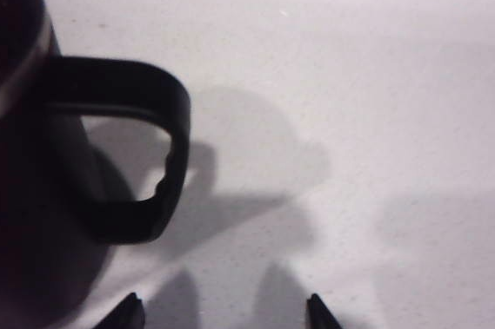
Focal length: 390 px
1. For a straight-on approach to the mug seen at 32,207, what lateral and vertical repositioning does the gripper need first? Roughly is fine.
50 mm left and 17 mm up should do it.
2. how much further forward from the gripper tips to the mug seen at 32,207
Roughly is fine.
The mug seen at 32,207 is 16 mm ahead.
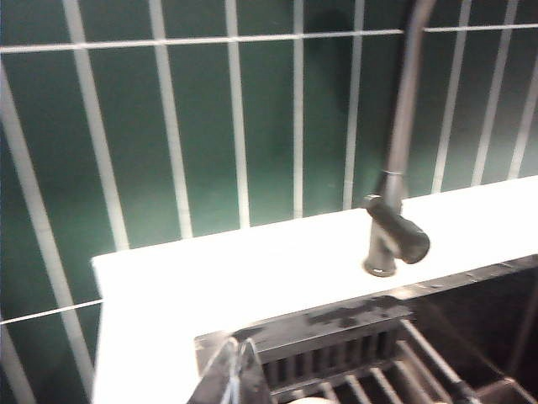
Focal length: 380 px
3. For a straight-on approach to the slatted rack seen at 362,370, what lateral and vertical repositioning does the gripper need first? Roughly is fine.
108 mm right and 309 mm down should do it.
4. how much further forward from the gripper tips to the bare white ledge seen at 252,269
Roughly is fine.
The bare white ledge seen at 252,269 is 350 mm ahead.
